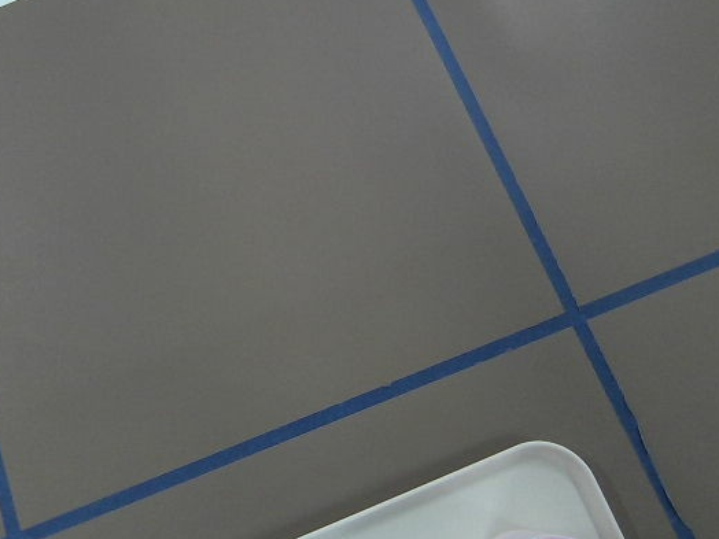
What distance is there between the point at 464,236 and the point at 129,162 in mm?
252

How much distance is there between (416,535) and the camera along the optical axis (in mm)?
398

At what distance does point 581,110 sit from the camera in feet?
1.53

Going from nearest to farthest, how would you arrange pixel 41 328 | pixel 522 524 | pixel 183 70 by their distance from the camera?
pixel 522 524 < pixel 41 328 < pixel 183 70

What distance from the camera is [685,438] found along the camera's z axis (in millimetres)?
409

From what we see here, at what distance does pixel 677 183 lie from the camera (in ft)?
1.48

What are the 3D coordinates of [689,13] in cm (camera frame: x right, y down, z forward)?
(24.2, -18.8, 48.1)

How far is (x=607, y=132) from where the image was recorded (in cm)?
46.1

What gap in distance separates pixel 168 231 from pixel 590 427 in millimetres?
317

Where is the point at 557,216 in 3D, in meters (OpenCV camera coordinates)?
(0.137, -0.037, 0.448)

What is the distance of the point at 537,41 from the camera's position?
48.1 centimetres

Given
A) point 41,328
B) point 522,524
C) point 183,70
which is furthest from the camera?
point 183,70

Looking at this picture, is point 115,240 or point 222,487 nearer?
point 222,487

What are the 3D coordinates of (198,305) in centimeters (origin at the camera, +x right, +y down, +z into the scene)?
(-11.3, 2.5, 44.3)

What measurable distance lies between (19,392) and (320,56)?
12.85 inches

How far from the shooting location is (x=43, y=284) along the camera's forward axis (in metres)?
0.45

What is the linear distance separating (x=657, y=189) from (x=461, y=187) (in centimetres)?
13.3

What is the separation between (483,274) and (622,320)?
3.71 inches

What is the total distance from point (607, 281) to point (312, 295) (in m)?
0.20

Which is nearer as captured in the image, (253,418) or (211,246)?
(253,418)

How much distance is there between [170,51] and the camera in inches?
19.38

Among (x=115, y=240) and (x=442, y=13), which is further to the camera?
(x=442, y=13)

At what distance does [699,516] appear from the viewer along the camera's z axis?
1.304 feet
